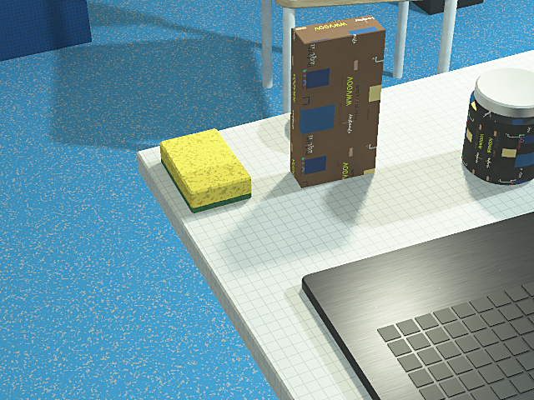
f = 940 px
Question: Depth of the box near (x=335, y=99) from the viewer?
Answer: 97.5 cm

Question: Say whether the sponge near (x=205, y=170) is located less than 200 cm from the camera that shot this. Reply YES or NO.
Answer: YES

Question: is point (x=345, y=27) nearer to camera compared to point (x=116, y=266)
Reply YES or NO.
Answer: YES

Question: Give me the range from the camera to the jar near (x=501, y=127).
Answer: 98.6 cm

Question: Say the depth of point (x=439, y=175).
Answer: 104.9 cm

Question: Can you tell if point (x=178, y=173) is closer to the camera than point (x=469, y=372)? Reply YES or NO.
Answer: NO

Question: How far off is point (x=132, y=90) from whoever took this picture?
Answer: 268.1 cm

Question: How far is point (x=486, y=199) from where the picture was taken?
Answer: 101.3 cm

